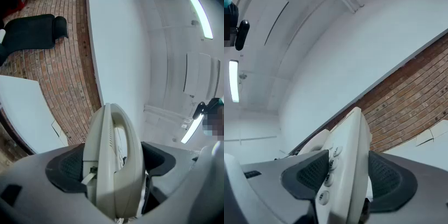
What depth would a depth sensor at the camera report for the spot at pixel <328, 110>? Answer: 46.5 inches
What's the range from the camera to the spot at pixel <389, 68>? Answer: 25.4 inches
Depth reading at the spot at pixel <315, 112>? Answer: 54.7 inches
